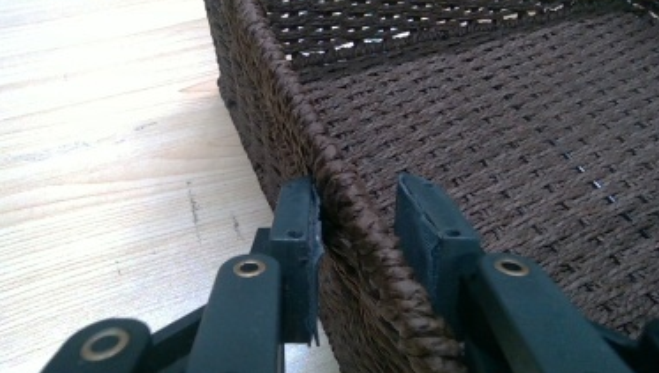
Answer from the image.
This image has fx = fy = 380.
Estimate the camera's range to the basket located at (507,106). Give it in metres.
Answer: 0.256 metres
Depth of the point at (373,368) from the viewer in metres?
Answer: 0.097 metres
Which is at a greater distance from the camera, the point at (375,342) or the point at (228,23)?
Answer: The point at (228,23)
